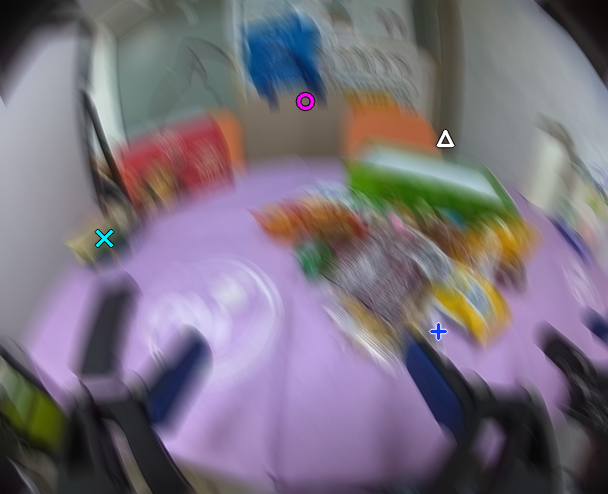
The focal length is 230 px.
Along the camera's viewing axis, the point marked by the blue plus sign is 18 cm out.
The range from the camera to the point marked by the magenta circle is 71 cm.
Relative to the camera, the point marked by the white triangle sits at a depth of 92 cm.
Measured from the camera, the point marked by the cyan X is 26 cm away.
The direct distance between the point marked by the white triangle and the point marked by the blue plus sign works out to 120 cm.
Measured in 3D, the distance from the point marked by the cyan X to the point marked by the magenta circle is 78 cm.
